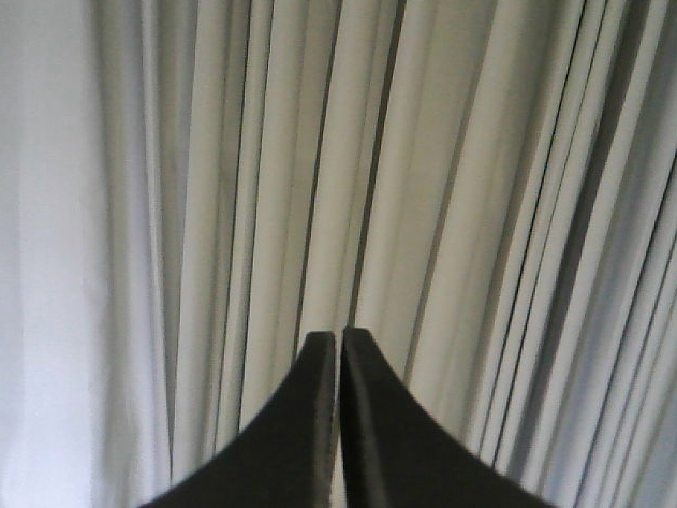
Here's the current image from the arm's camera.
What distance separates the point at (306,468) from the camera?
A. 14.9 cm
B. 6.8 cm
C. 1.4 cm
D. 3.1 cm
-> B. 6.8 cm
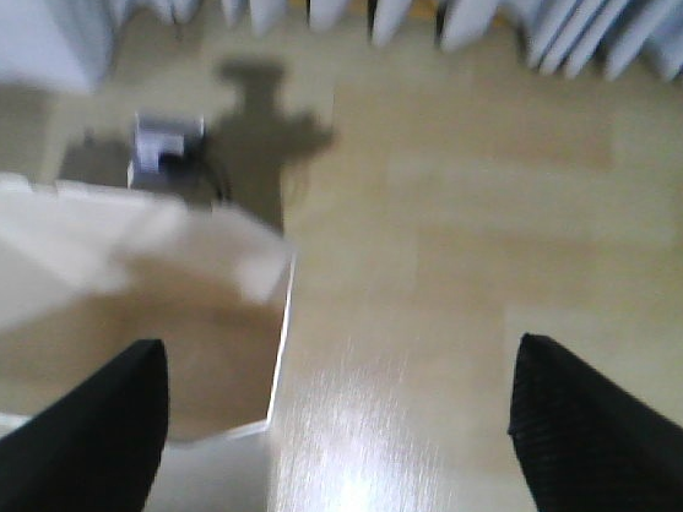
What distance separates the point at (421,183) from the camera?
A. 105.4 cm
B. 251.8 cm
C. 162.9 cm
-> A. 105.4 cm
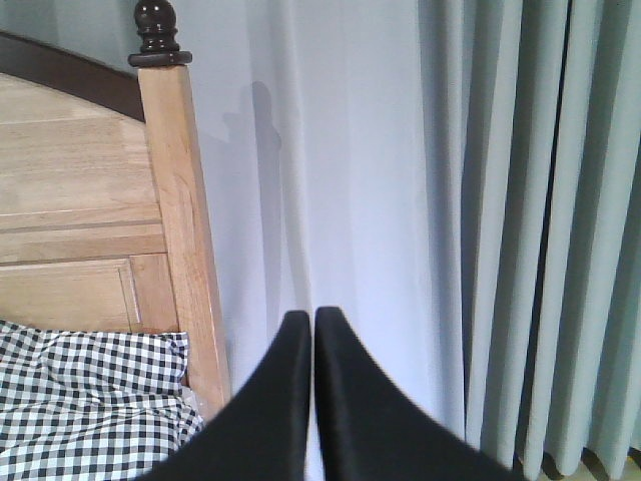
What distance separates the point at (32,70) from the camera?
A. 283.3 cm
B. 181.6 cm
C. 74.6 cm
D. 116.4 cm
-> C. 74.6 cm
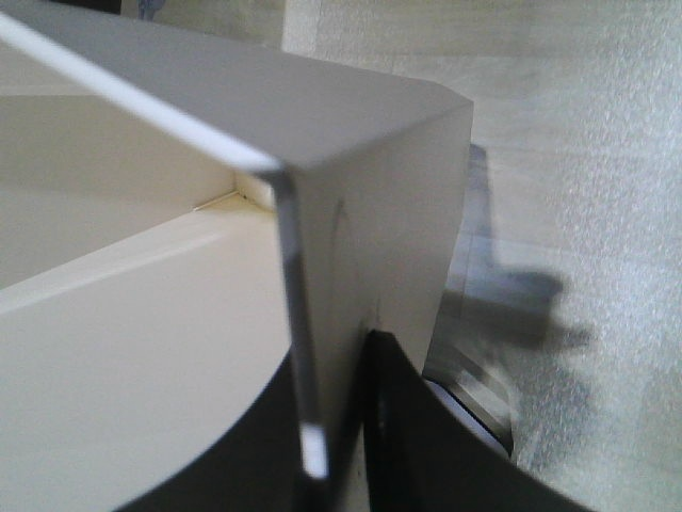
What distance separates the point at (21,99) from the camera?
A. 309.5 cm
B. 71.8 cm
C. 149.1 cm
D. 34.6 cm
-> D. 34.6 cm
